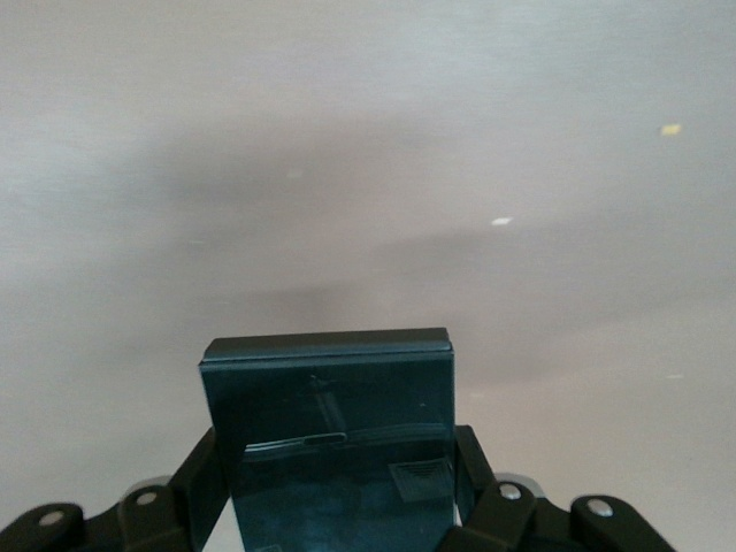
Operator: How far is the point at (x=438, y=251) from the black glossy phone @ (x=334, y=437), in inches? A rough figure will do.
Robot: 4 inches
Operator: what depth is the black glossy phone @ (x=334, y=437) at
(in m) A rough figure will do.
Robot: 0.13 metres
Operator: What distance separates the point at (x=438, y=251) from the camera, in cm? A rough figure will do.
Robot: 21 centimetres
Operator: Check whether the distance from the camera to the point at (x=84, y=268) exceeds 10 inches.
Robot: no
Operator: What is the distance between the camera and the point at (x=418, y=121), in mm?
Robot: 192 millimetres
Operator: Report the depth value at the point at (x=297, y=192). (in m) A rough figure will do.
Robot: 0.20 metres
